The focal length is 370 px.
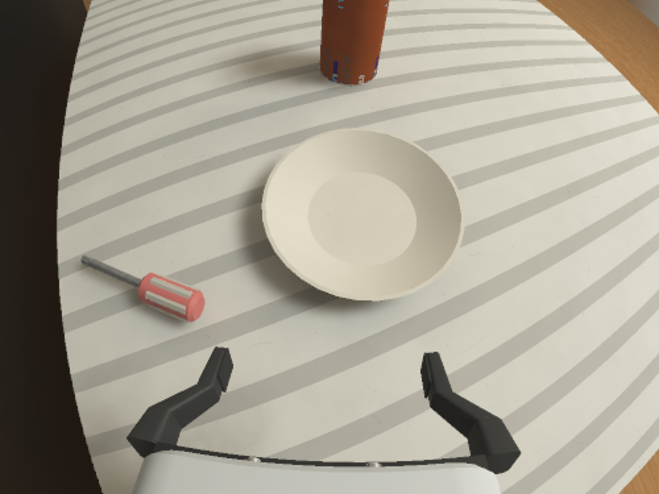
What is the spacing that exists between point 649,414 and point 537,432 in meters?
0.14

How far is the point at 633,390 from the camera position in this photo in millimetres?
236

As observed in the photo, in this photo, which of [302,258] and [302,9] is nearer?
[302,258]

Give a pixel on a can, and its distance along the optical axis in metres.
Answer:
[353, 23], 0.306 metres

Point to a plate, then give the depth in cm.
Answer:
(363, 214), 30.2 cm

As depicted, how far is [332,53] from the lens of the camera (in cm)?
34.6

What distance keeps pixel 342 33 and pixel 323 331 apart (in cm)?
27.4

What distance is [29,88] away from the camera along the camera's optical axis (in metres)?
0.63

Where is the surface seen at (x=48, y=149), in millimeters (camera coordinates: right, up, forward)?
(-694, 235, 708)

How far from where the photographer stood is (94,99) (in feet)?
1.22

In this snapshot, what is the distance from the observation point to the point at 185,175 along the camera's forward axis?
319 mm

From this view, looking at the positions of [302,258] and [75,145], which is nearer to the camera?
[302,258]

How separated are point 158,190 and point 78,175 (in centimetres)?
10.6

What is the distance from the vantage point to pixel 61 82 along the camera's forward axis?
32.97 inches

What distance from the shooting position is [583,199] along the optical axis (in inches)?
12.92

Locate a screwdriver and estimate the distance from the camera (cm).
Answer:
(158, 291), 24.4 cm

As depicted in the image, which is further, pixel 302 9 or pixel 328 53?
pixel 302 9

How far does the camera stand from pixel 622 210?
326mm

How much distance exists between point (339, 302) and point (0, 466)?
479mm

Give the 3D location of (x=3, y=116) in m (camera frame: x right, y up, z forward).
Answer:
(-0.657, 0.255, 0.507)
